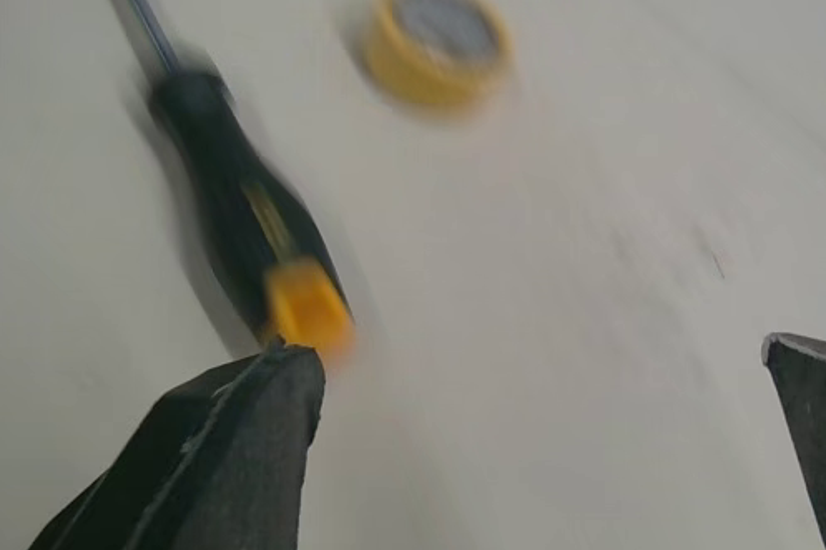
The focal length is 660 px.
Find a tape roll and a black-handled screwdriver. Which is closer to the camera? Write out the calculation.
Tape roll: at (437, 40), depth: about 21.7 cm
Black-handled screwdriver: at (268, 251), depth: about 15.9 cm
Compare the depths: 15.9 < 21.7
Closer to the camera: black-handled screwdriver
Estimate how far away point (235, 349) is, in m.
0.152
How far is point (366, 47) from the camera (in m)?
0.211
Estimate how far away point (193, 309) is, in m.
0.152
